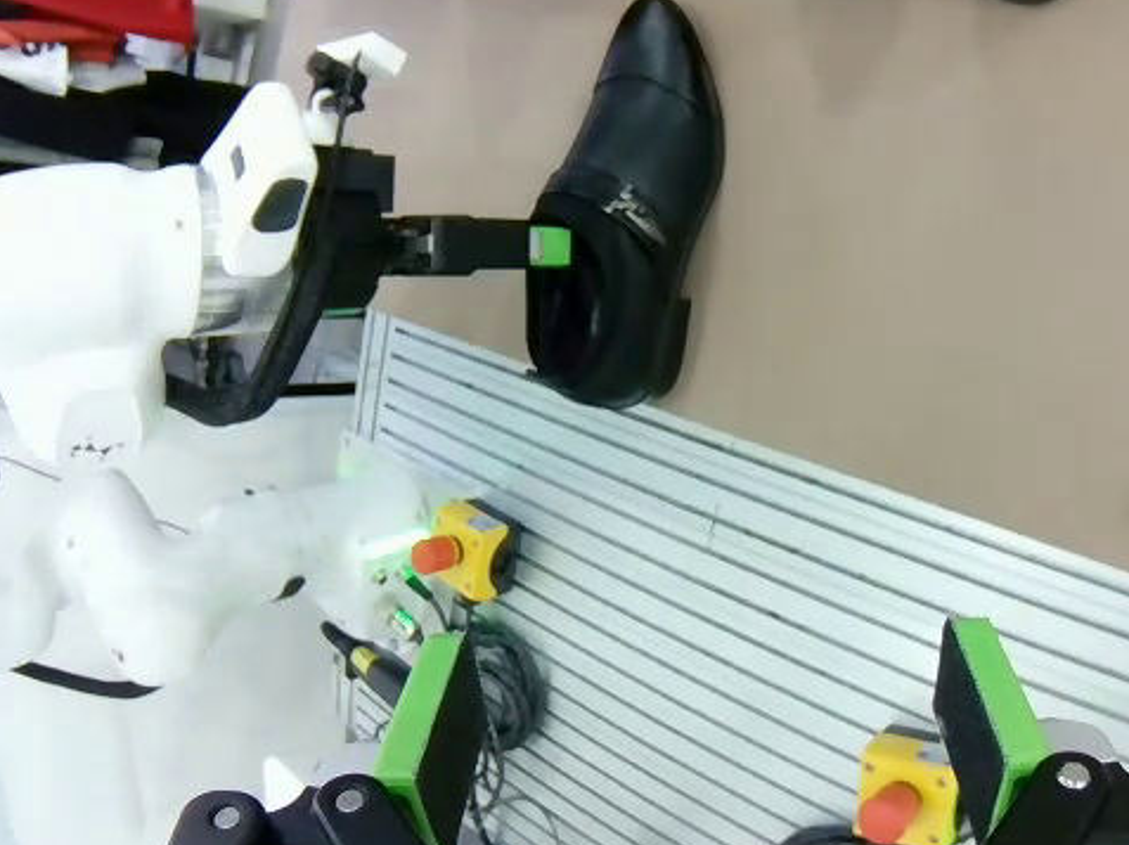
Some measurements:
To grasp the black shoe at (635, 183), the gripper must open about 10 cm.
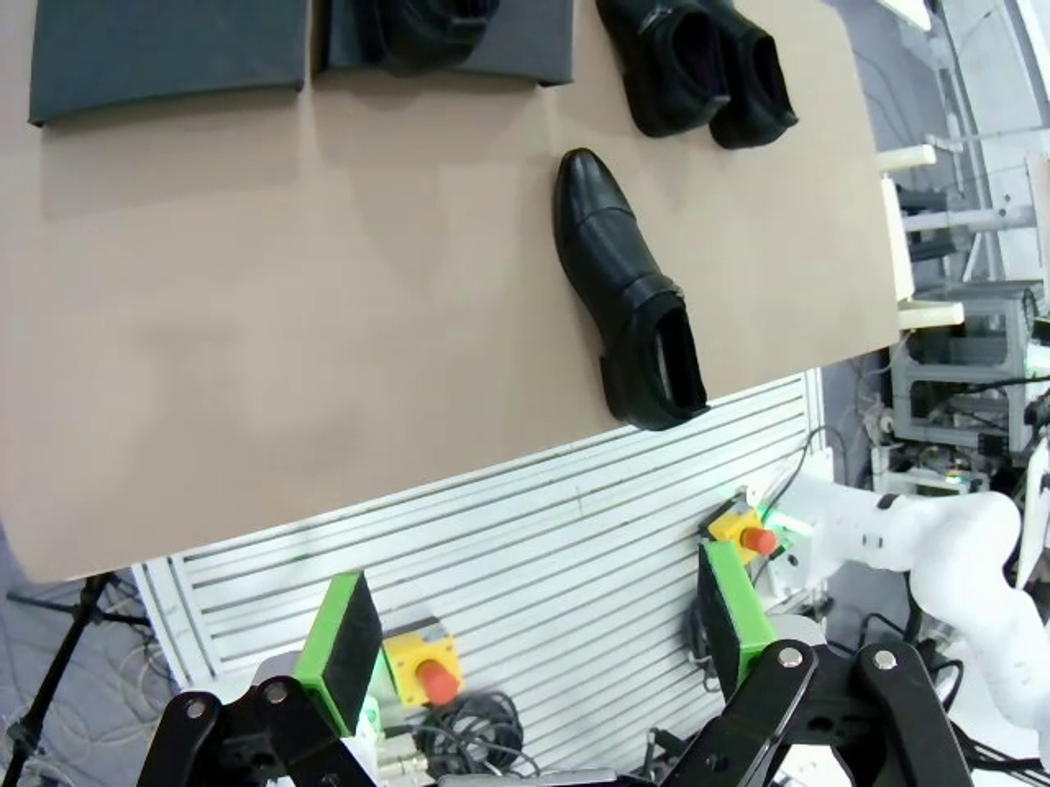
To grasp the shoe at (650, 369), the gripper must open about 8 cm.
